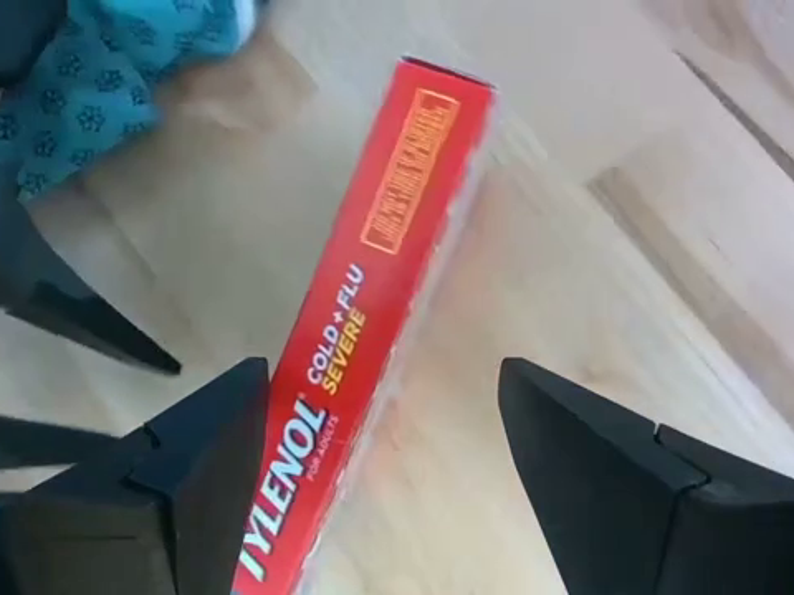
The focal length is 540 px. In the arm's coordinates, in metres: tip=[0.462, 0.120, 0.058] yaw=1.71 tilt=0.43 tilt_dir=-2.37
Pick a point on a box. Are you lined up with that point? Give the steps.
Box: pixel (402, 205)
Spot straight below the gripper: (433, 353)
Error right in the picture: about -0.001 m
Error up in the picture: about 0.038 m
Picture right, in the arm's axes = (cos(yaw), sin(yaw)) = (cos(1.71), sin(1.71)) = (-0.139, 0.990)
Picture up, in the arm's axes = (-sin(yaw), cos(yaw)) = (-0.990, -0.139)
Move = error right * picture right + error up * picture up = -0.001 * (-0.139, 0.990) + 0.038 * (-0.990, -0.139) = (-0.037, -0.006) m
New position = tip + move = (0.462, 0.120) + (-0.037, -0.006) = (0.425, 0.114) m
Length of the move = sqrt((-0.037)^2 + (-0.006)^2) = 0.037 m
Lined up (within 0.02 m)? 0.037 >= 0.02, so no
